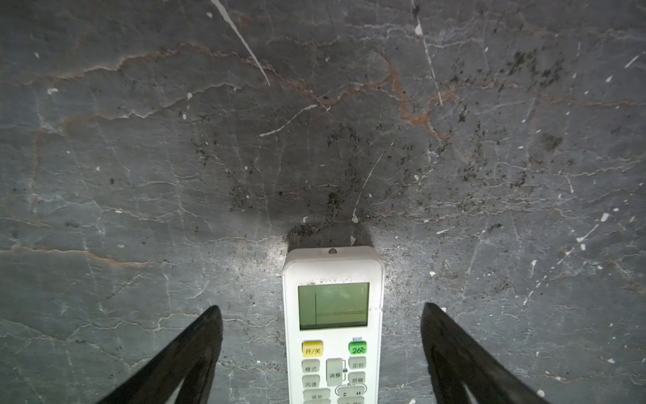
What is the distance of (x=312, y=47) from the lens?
0.11 meters

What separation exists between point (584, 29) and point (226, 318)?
0.24 m

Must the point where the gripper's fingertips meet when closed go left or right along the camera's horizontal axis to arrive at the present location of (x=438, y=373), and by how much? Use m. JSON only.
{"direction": "right", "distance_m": 0.042}

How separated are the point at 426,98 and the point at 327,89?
52 mm

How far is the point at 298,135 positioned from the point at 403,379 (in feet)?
0.56

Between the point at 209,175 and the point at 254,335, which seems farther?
the point at 254,335

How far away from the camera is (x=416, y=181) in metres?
0.13

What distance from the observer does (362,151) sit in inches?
4.76

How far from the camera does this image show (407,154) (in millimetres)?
123

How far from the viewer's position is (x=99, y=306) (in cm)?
13.1

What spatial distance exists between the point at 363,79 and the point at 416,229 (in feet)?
0.27

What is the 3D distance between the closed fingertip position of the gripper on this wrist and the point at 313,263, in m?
0.03

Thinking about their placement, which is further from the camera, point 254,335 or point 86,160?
point 254,335

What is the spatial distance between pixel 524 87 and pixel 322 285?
0.472ft

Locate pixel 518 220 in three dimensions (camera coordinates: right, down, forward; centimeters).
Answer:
(11.8, 1.6, 13.5)

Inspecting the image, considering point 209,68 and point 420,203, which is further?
point 420,203

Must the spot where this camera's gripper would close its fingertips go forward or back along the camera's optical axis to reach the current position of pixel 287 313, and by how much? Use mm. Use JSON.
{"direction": "forward", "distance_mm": 25}

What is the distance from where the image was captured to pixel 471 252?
0.14 metres

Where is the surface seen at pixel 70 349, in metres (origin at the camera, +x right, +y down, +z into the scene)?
(-0.153, 0.090, 0.136)

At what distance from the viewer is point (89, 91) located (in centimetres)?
10.7

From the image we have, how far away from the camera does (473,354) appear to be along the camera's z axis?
69 millimetres

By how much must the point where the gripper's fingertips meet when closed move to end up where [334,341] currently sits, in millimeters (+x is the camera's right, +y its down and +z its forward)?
(7, 27, 32)

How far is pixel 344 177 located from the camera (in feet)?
0.41

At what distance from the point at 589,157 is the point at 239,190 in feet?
0.65

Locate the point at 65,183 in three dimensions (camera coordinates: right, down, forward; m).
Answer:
(-0.132, -0.004, 0.116)
